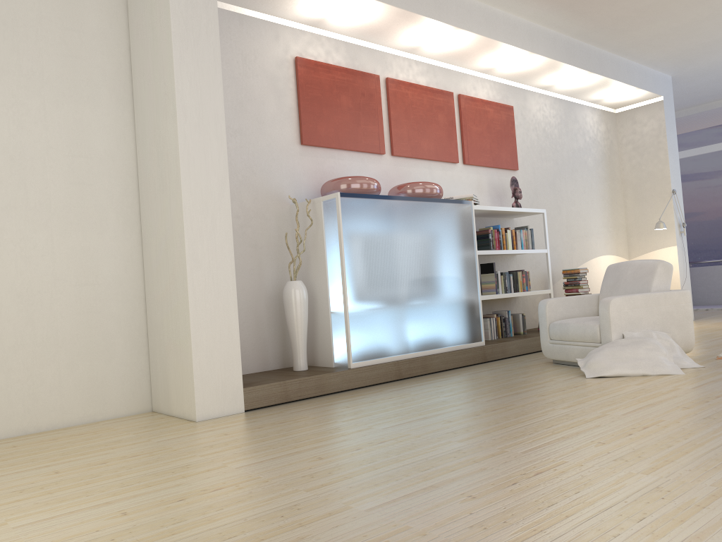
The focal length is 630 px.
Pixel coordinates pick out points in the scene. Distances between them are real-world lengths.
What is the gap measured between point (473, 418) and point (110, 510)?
6.38ft

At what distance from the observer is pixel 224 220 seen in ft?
14.0

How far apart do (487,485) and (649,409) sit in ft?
5.05

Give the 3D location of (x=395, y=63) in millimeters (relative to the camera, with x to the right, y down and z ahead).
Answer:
(353, -2144, 6456)

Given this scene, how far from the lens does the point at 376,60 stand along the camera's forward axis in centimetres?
629

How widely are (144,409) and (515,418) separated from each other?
8.72 feet

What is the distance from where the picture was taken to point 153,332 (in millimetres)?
4500

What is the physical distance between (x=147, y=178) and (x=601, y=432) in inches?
133

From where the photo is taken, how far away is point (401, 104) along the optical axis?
642 centimetres

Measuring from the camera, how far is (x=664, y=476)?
228 cm

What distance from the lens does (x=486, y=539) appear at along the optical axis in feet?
6.00

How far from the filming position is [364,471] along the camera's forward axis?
2.63m

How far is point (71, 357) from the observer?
4.23 meters

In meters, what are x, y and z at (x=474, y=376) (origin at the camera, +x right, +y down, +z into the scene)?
(0.93, 0.86, 5.12)

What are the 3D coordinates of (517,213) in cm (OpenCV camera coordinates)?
(176, -65, 706)

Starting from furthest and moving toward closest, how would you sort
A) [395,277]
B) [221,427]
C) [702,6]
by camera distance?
[702,6] → [395,277] → [221,427]

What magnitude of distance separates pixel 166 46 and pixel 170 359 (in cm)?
210

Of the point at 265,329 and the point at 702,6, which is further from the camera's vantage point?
the point at 702,6

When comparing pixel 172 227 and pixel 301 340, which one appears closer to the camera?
pixel 172 227

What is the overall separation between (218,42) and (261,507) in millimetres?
3249

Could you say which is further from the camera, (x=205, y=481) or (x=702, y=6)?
(x=702, y=6)

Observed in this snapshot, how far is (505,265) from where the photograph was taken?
7.40m

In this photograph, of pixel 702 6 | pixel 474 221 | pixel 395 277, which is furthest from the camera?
pixel 702 6
